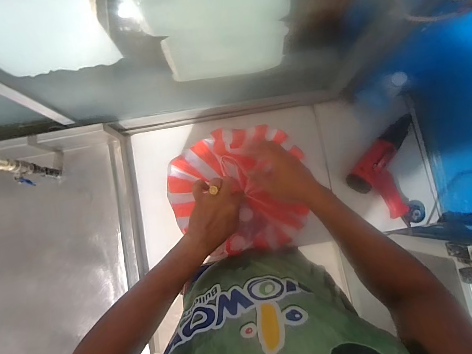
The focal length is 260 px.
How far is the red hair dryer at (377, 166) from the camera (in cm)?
74.5
